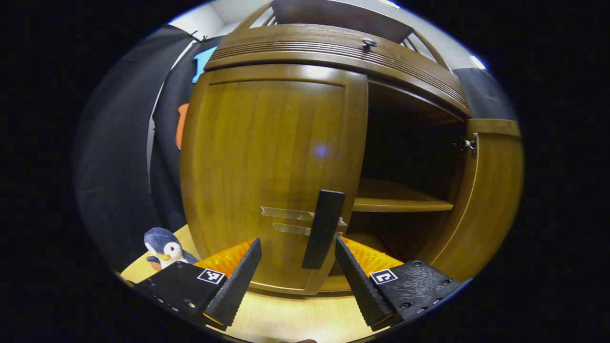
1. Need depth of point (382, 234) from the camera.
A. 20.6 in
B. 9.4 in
A
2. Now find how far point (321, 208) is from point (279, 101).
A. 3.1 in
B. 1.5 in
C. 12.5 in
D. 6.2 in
D
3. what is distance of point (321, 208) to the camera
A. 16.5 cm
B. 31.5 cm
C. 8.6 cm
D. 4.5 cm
A
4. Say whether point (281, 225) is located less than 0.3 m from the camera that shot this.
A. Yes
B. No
A
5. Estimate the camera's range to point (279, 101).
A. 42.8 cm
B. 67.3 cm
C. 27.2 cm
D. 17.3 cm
D
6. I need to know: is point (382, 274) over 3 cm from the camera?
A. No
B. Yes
B
